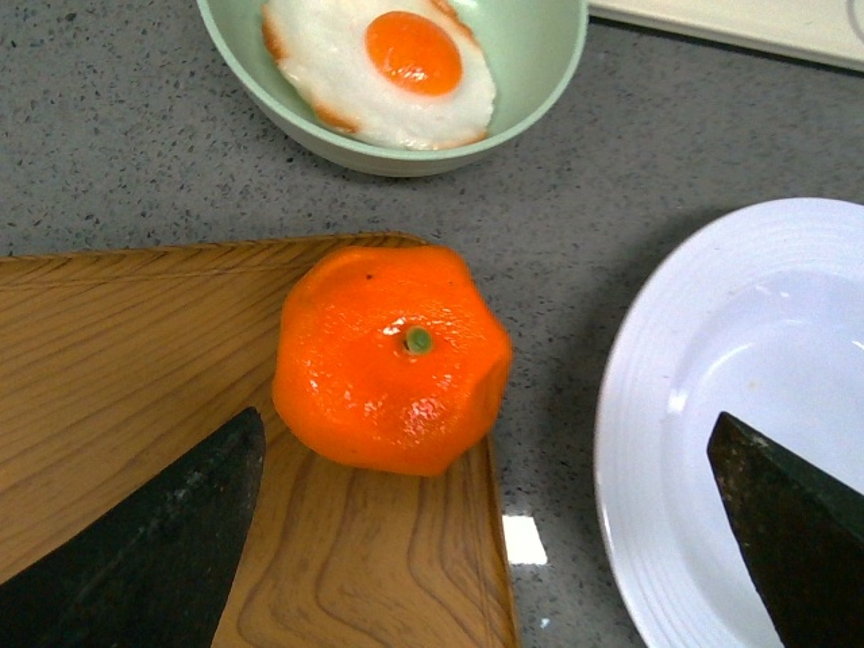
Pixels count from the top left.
How far do the fingertips need to slide left or right to match up with the plate at (745, 324)?
Options: right by 123 mm | left by 123 mm
right by 123 mm

how far r the fingers from the orange at (394, 357)
Options: 23 mm | 48 mm
48 mm

Question for the scene: gripper goes 210 mm ahead in its facing direction — is the plate at (745, 324) still beyond it?
Options: No | Yes
No

